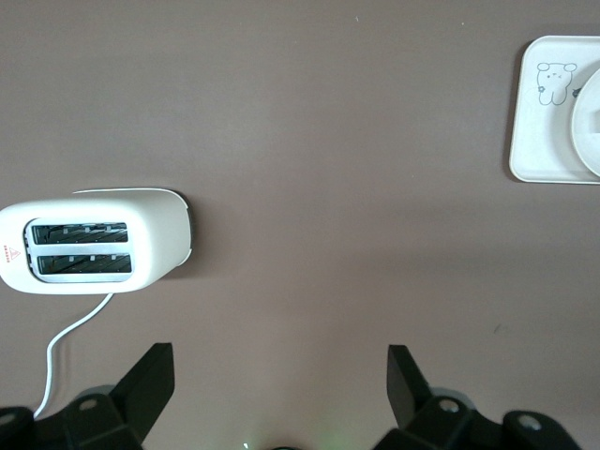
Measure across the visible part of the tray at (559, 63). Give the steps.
Physical size ≈ 22.4 cm
Edge pixels: (554, 36), (554, 182)
Size in pixels = 182 - 36 = 146 px
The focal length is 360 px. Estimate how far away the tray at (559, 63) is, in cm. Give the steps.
Distance from the camera = focal length × physical size / size in pixels = 360 × 22.4 / 146 = 55.2 cm
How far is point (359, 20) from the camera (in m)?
0.562
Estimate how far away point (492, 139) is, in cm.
58.7
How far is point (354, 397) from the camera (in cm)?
67.6
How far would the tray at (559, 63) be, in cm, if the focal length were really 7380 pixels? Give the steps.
Distance from the camera = focal length × physical size / size in pixels = 7380 × 22.4 / 146 = 1132.3 cm
